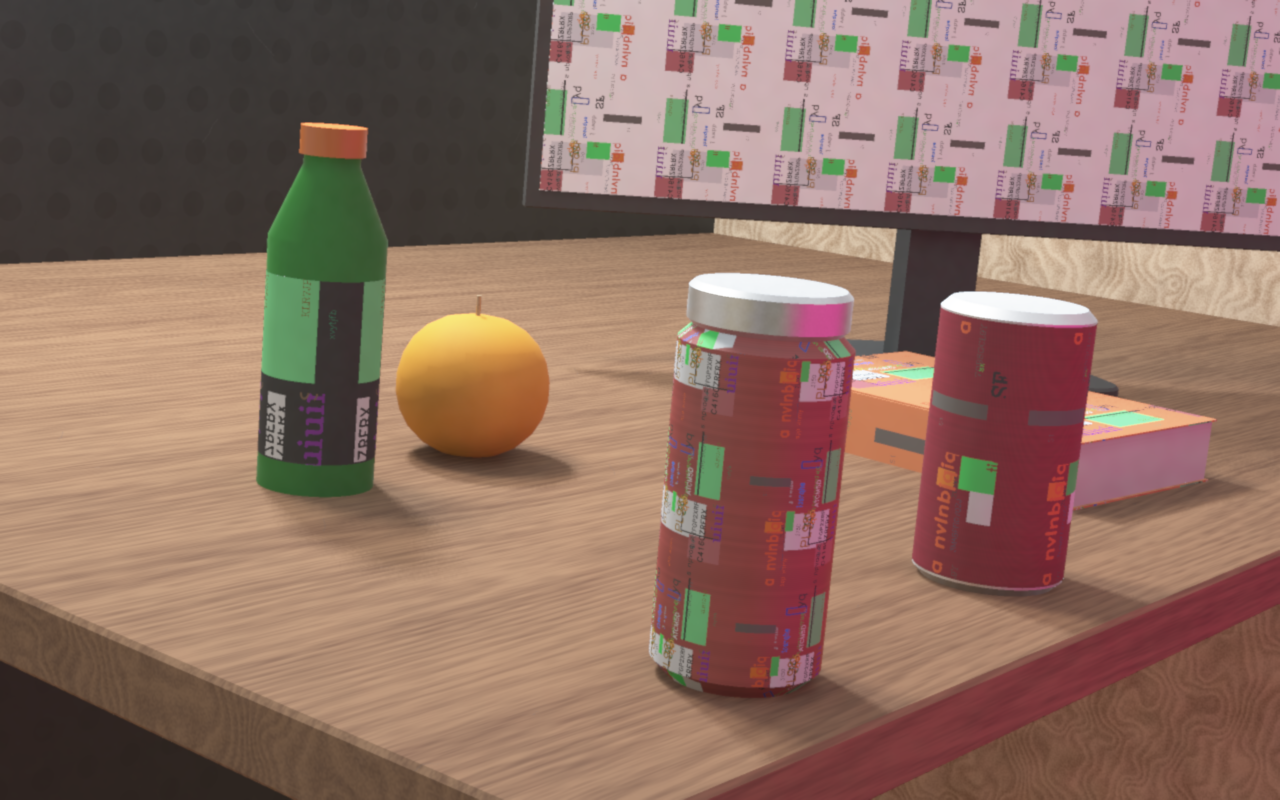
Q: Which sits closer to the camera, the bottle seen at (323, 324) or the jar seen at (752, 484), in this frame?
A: jar
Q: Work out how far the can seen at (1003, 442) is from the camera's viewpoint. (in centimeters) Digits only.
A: 79.0
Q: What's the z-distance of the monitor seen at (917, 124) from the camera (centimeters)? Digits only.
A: 130.6
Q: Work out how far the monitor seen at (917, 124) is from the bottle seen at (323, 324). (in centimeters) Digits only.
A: 58.2
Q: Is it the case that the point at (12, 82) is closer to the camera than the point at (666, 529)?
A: no
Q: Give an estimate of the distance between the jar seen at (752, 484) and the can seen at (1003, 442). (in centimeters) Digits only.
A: 19.4
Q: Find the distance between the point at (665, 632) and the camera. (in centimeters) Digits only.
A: 65.7
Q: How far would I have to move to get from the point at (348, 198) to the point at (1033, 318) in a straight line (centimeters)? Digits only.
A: 30.8
